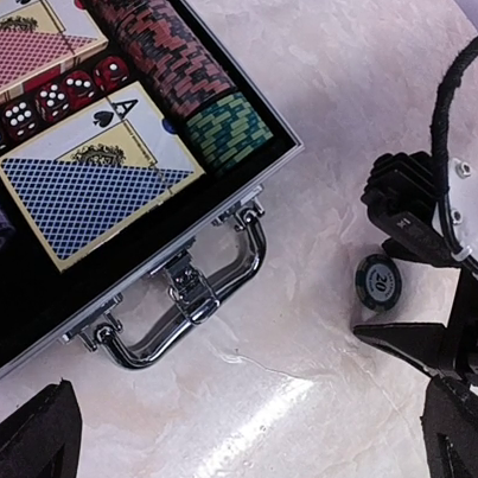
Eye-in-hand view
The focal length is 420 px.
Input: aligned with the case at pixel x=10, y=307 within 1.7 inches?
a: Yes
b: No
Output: b
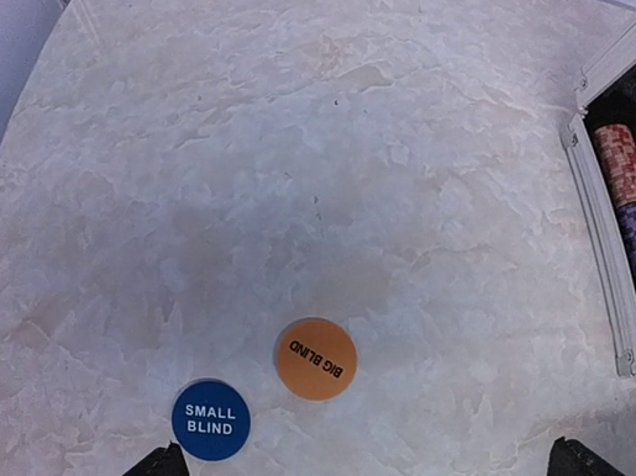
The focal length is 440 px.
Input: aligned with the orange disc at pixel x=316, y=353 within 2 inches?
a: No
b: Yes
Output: a
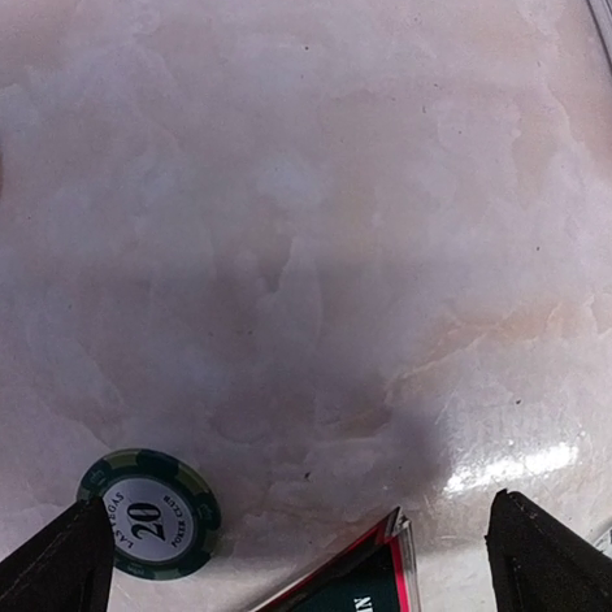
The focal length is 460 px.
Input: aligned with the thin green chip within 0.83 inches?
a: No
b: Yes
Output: a
